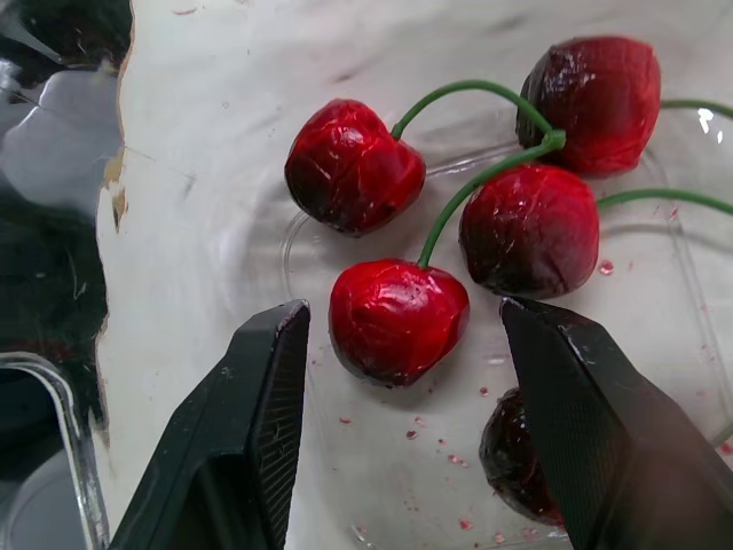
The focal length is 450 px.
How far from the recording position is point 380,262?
0.110 m

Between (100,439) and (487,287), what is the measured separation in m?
0.126

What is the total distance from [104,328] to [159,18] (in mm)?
98

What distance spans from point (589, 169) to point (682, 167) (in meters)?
0.026

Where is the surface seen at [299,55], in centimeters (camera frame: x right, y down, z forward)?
(-2.0, -6.3, 12.9)

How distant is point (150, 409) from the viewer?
0.440ft

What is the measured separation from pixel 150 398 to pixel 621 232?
14.0 cm

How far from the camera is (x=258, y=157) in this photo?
0.130 metres

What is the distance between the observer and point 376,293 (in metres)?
0.101

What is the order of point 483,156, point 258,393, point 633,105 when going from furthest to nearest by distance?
1. point 483,156
2. point 633,105
3. point 258,393

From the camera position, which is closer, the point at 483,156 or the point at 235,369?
the point at 235,369

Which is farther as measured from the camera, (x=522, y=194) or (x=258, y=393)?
(x=522, y=194)

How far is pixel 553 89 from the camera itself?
0.098 metres

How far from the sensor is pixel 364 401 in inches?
4.74

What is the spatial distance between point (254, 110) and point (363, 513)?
118 mm

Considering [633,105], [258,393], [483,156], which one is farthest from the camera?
[483,156]

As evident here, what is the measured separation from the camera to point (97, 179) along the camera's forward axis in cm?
15.5

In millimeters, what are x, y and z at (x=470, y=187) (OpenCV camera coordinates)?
(26, -22, 112)

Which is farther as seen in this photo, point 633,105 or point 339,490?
point 339,490

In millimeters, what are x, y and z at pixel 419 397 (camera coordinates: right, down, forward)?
(14, 32, 118)

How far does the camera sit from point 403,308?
99 millimetres

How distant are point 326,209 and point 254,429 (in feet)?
0.199

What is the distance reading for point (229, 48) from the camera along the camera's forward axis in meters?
0.134
